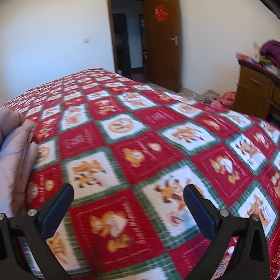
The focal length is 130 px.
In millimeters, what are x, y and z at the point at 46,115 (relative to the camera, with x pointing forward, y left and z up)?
(380, 331, 94)

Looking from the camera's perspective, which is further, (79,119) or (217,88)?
(217,88)

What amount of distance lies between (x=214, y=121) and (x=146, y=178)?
0.22 metres

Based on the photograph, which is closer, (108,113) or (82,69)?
(108,113)

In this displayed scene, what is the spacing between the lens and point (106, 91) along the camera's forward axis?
473 mm

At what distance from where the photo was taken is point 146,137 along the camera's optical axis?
245mm

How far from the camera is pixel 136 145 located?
0.23m

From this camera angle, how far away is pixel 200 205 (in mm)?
76

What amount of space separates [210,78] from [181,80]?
0.60 meters

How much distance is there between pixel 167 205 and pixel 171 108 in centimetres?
26.1

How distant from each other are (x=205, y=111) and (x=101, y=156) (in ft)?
0.93

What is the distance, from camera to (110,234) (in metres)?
0.12

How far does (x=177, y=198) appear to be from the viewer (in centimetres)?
14.2

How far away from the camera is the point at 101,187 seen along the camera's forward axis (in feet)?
0.56

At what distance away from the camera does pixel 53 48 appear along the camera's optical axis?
1.35 metres

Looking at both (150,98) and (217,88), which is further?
(217,88)

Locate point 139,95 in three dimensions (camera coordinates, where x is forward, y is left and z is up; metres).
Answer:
(0.427, -0.002, 0.149)
